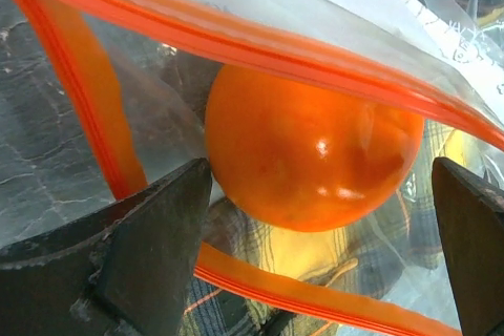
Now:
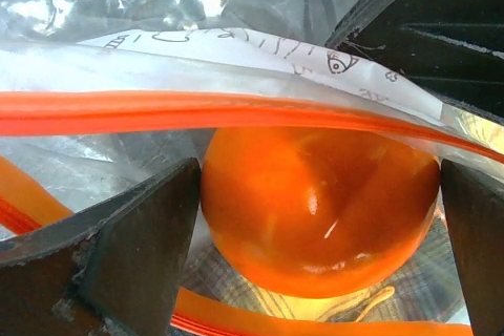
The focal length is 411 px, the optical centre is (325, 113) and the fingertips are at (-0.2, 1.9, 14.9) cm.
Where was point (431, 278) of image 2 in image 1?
[385, 256]
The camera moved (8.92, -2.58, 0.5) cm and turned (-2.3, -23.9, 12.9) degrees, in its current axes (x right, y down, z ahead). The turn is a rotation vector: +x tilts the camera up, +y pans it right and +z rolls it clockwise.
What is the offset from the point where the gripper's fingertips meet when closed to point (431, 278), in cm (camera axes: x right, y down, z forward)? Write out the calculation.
Match in image 1: (385, 256)
Lens distortion: small
Corrected for the turn = (385, 256) rotated by (2.3, 23.9, -12.9) degrees = (617, 221)
Parallax in x = 617 - 431 = 186 px
Pixels from centre = 617 - 325 = 292 px
Depth = (focal length × move right - pixels from centre × move ahead) / parallax = (411 × 8.92 - 292 × 0.5) / 186 = (3666.12 - 146) / 186 = 3520.12 / 186 = 18.9 cm
Right of the camera = (x - centre x) × depth / focal length = (431 - 325) × 18.9 / 411 = 4.9 cm
Down from the camera = (y - centre y) × depth / focal length = (278 - 113) × 18.9 / 411 = 7.6 cm
From the fingertips = (right, down, depth) - fingertips = (4.9, 7.6, 18.9) - (-0.2, 1.9, 14.9) = (5.1, 5.7, 4.0) cm
Between the fingers? no
